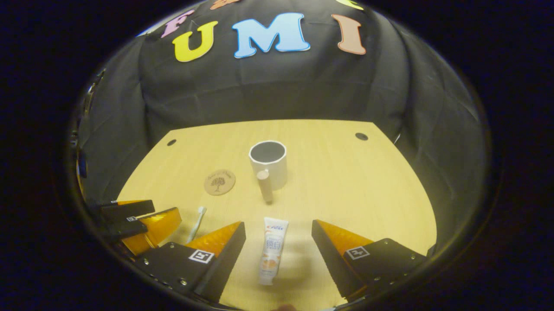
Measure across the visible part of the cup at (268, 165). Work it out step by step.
Physical span ≈ 6.8 cm
Opposite edges: (252, 166), (286, 164)
Span in the image = √((286 − 252)² + (166 − 164)²) = 34 px
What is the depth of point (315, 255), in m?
0.186
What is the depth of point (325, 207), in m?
0.269
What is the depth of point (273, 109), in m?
0.629
